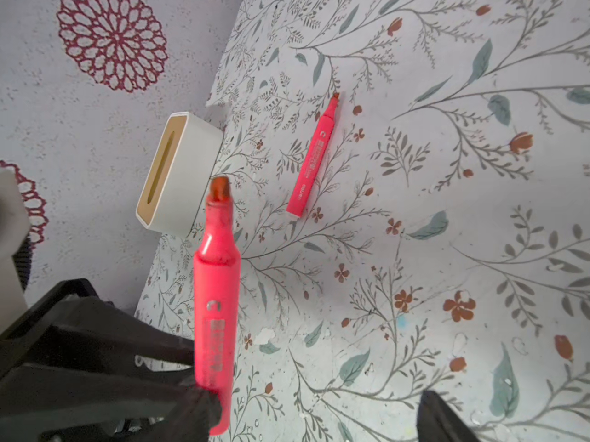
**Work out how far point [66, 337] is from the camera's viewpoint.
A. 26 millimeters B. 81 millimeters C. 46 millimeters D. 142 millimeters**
D

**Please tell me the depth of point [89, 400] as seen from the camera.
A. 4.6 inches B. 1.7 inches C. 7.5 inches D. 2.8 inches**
A

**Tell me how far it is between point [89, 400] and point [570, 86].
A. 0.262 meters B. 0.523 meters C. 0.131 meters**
A

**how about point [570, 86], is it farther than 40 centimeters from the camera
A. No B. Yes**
A

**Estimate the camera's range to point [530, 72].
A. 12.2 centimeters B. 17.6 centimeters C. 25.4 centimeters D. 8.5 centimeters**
B

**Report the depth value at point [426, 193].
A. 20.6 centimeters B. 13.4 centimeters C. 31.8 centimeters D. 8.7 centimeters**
A

